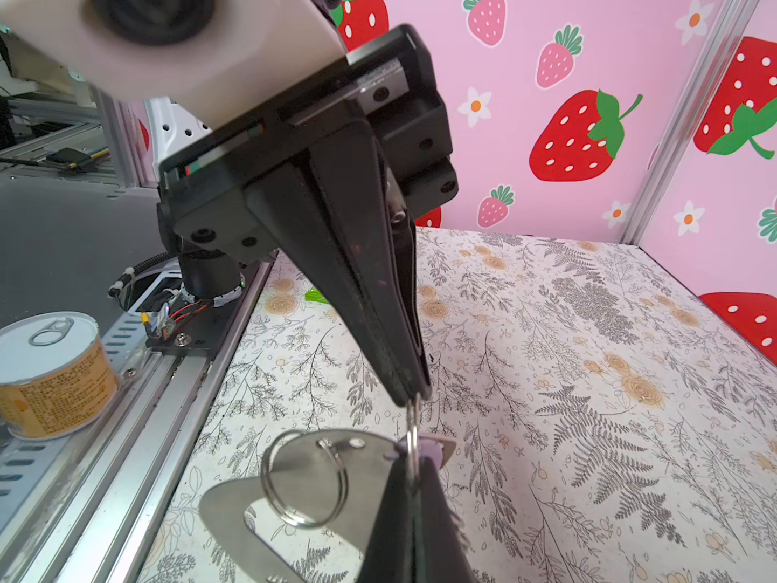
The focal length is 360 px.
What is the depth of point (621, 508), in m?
0.313
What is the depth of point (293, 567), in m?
0.246
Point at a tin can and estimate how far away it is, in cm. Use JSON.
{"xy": [41, 371], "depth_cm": 27.0}
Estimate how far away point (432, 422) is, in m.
0.358
